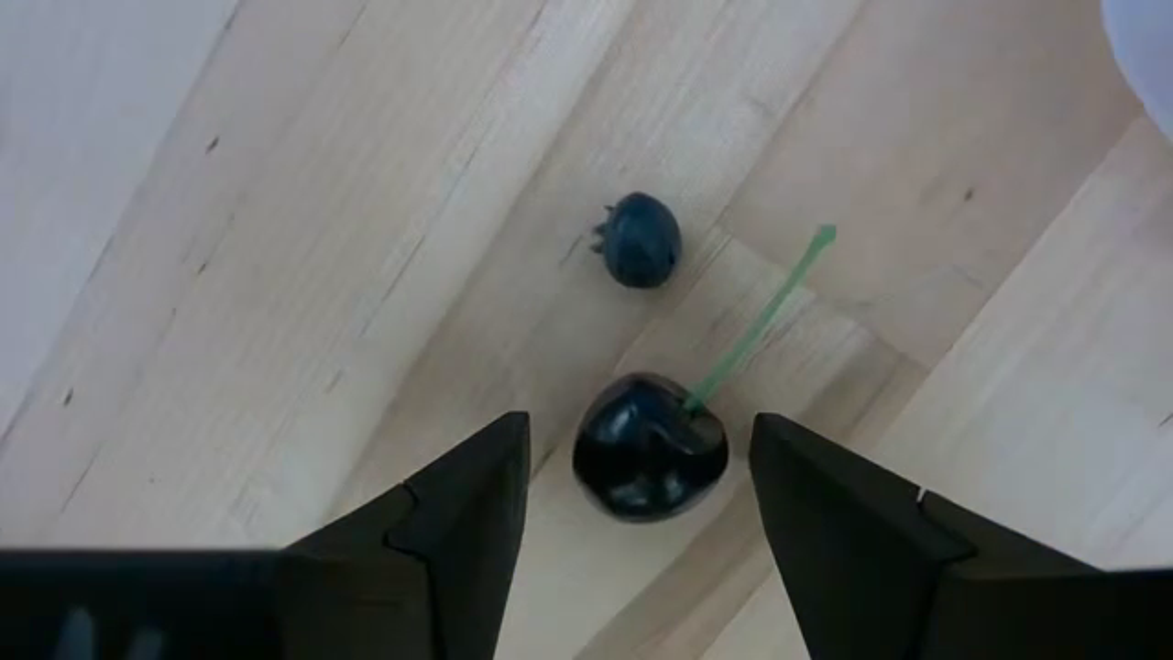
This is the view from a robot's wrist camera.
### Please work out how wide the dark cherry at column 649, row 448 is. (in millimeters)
about 25 mm

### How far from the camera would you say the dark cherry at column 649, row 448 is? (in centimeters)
about 10.0 cm

